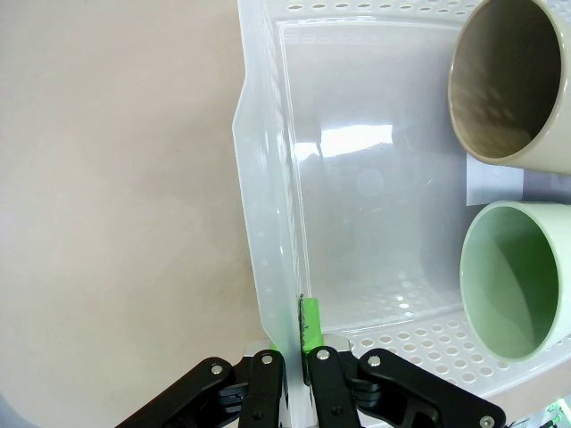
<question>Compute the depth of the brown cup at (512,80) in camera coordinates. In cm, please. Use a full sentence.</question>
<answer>In camera coordinates, the brown cup at (512,80) has a depth of 14.6 cm.</answer>
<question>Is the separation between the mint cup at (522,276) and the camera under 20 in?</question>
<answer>Yes</answer>
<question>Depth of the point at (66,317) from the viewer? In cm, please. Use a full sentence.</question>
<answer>The camera is separated from the point at (66,317) by 22.9 cm.</answer>
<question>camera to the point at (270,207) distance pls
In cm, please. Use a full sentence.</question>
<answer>The point at (270,207) appears at a camera distance of 10.1 cm.</answer>
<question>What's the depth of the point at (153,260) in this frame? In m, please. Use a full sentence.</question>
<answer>Seen from the camera, the point at (153,260) lies at a depth of 0.209 m.</answer>
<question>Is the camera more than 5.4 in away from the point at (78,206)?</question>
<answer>Yes</answer>
